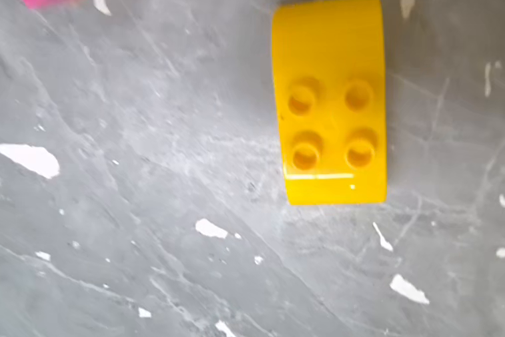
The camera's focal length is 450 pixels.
To grasp the plain yellow oblong plastic brick located at (328,37), the gripper must open about 3 centimeters.
By my estimate, the plain yellow oblong plastic brick located at (328,37) is 13 centimeters from the camera.
